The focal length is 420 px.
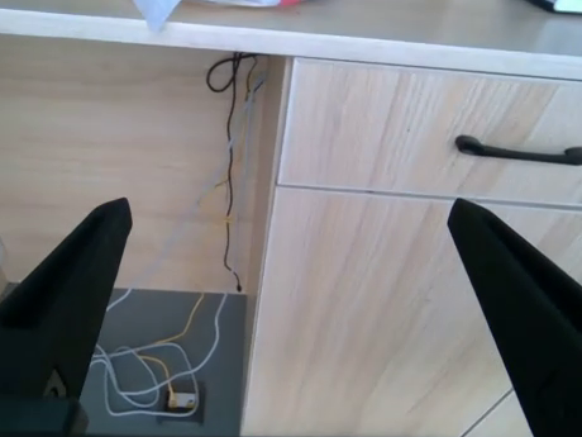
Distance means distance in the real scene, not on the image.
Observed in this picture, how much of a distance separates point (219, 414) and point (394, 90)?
0.940m

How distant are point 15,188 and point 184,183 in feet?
1.381

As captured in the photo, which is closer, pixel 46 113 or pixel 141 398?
pixel 46 113

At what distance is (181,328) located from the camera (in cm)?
117.0

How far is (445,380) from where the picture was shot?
71.3cm

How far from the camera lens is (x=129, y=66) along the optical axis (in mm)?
829

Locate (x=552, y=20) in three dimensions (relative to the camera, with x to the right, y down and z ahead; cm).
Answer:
(24.5, -18.6, 42.1)

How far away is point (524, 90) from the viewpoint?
0.373 metres

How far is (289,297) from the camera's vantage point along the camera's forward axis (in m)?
0.545

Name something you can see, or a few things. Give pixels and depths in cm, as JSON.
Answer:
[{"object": "drawer handle", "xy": [523, 152], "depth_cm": 39.8}]

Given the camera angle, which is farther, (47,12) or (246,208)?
(246,208)

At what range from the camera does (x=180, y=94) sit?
2.849ft

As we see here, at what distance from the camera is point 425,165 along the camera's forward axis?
0.417 metres

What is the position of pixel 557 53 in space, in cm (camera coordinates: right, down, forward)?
(21.1, -13.1, 35.5)

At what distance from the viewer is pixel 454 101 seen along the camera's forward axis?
375mm

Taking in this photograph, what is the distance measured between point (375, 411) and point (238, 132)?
614mm

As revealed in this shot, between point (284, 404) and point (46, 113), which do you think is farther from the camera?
point (46, 113)

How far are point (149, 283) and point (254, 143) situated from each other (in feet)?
1.937
